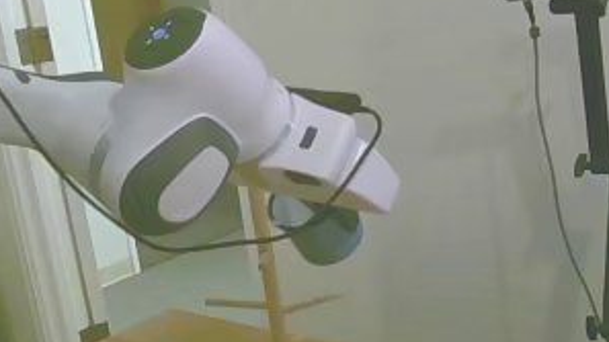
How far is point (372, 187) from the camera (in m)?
0.708
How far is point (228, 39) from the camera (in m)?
0.622
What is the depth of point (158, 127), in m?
0.612
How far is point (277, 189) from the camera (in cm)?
79.9
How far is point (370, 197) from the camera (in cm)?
70.8
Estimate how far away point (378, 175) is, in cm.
71.2
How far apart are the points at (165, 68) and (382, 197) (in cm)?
23.6
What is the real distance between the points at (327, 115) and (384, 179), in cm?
7.9
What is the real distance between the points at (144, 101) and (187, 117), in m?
0.035
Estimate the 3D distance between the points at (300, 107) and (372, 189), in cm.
9.6
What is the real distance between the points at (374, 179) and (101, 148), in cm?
23.6
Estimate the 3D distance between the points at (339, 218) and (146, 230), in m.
0.251
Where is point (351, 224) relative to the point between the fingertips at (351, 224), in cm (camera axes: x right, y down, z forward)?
-0.1, 0.0, -1.8
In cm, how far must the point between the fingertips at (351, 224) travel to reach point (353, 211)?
2.6
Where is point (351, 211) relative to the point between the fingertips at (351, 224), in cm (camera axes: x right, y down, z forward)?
-0.2, -1.3, -2.7
